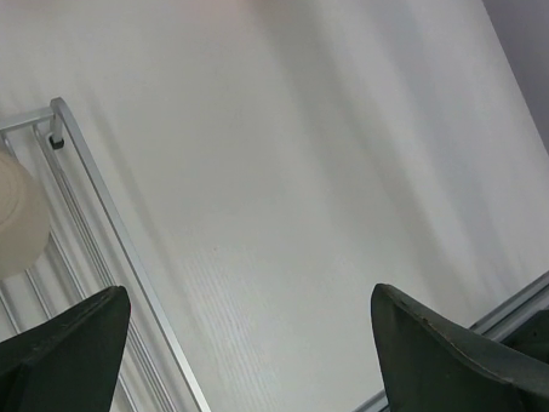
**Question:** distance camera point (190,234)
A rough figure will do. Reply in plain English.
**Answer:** 445 mm, roughly.

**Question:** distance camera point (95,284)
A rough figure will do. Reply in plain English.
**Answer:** 395 mm, roughly.

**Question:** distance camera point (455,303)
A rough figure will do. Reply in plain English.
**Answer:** 582 mm, roughly.

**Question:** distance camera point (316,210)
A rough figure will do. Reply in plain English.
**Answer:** 517 mm, roughly.

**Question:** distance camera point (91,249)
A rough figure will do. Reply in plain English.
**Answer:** 400 mm, roughly.

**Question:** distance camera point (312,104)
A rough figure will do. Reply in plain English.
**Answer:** 547 mm, roughly.

